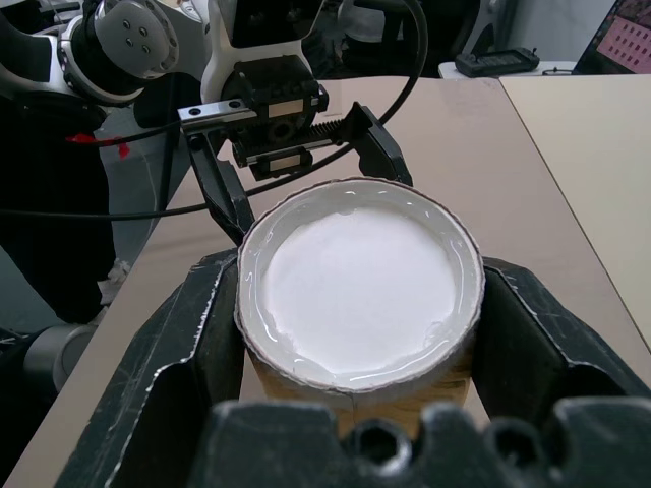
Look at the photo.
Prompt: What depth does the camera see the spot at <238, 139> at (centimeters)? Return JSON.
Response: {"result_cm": 20.8}

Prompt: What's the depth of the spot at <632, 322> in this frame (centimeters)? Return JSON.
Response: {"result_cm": 27.9}

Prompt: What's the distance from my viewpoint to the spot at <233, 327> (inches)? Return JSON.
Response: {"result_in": 3.3}

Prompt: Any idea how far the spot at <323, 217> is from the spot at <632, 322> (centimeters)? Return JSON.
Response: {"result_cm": 29.1}

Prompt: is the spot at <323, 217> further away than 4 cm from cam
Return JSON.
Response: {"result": true}

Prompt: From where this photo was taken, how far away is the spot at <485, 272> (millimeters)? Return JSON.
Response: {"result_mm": 82}

